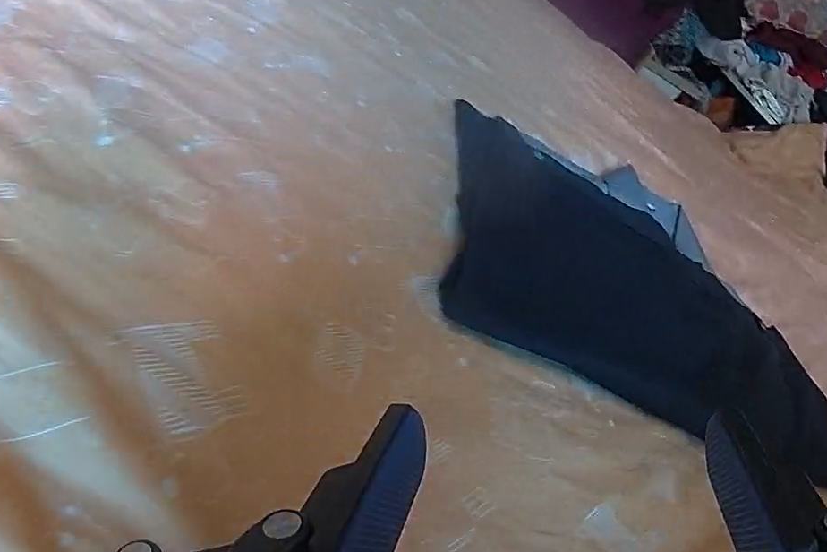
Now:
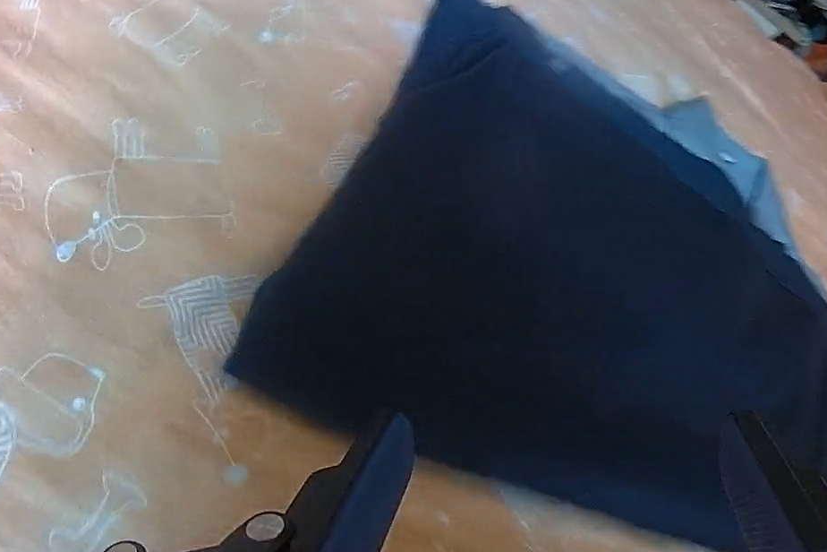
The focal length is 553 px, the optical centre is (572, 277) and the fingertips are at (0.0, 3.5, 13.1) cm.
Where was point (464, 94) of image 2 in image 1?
[497, 181]
